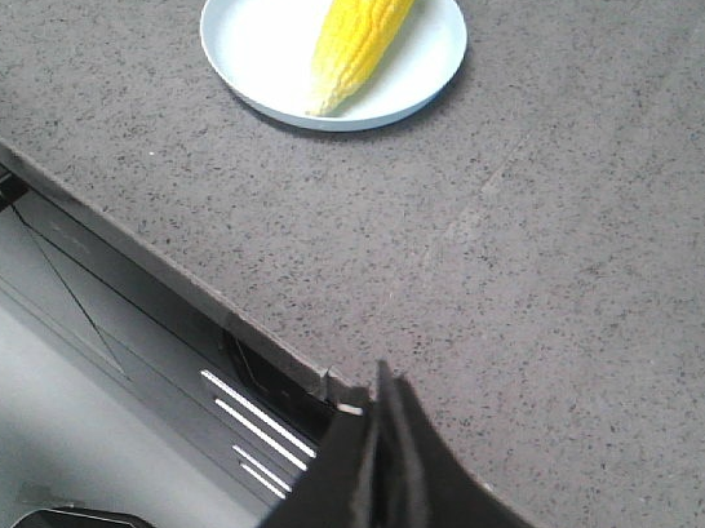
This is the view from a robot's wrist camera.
the surface at 182,145 depth (from camera): 40.5 centimetres
depth of the surface at 71,145: 40.0 centimetres
camera-to-surface at 174,142 distance: 40.6 centimetres
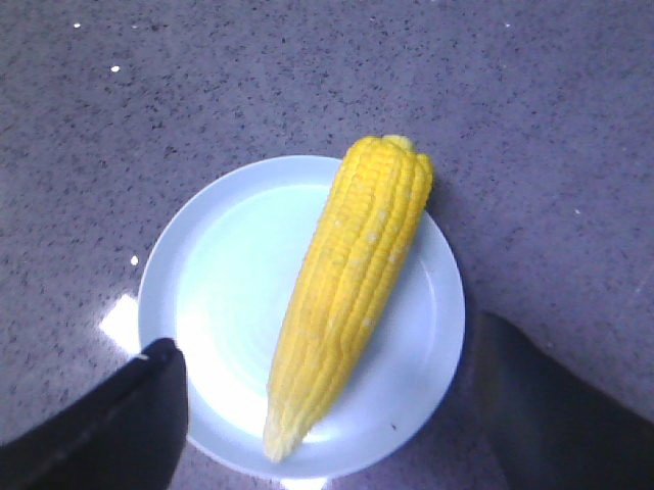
the surface at 127,74 depth (from camera): 34.8 centimetres
depth of the surface at 588,308: 29.7 centimetres
camera-to-surface at 317,278 distance: 25.5 centimetres
